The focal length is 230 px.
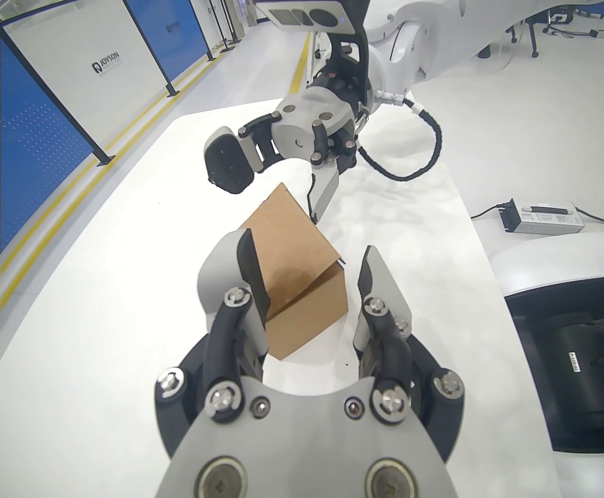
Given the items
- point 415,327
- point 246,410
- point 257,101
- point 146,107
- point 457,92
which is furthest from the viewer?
point 146,107

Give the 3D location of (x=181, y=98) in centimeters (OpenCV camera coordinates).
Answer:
(-148.0, -177.1, 256.1)

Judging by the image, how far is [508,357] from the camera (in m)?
0.175

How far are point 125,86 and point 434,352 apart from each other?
3.239 metres

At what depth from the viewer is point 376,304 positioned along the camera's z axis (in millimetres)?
90

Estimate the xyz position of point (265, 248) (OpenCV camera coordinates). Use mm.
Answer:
(-28, 0, 156)

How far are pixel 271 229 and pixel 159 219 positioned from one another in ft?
0.935

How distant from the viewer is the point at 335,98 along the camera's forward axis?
193 mm

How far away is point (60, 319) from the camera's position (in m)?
0.271

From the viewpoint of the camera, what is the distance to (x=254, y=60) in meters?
2.956

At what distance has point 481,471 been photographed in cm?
14.0

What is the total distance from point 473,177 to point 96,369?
1.495m

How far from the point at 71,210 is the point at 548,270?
2.590 m

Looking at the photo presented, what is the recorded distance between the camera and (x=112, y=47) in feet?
6.350

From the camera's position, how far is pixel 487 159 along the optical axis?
118.9 centimetres

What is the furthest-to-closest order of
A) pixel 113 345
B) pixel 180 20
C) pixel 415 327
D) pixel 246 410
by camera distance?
pixel 180 20
pixel 113 345
pixel 415 327
pixel 246 410

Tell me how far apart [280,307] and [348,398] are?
0.082m

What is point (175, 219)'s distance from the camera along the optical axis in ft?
1.131

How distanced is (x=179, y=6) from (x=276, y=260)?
447.1 centimetres

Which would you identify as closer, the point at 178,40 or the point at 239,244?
the point at 239,244

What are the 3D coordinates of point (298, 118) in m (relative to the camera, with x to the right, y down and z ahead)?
(-0.007, -0.112, 0.191)

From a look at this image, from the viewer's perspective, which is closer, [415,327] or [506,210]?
[415,327]

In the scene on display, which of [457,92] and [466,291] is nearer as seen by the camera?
[466,291]
